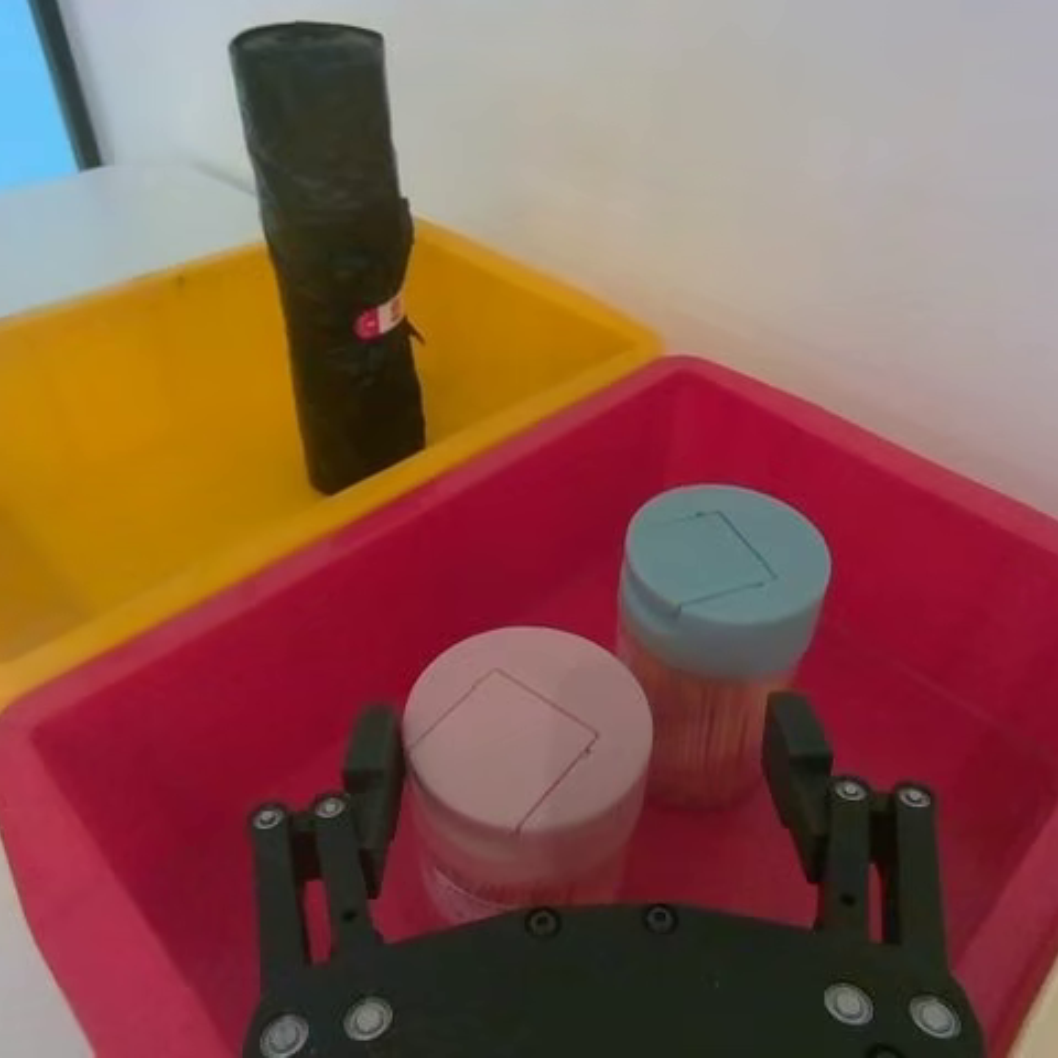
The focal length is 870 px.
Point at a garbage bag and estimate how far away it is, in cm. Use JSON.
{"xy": [338, 245], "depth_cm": 27.8}
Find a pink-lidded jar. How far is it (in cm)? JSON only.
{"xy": [527, 715], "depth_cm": 16.9}
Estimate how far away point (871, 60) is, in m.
0.284
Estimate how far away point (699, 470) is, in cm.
31.6
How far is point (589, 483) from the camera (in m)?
0.295
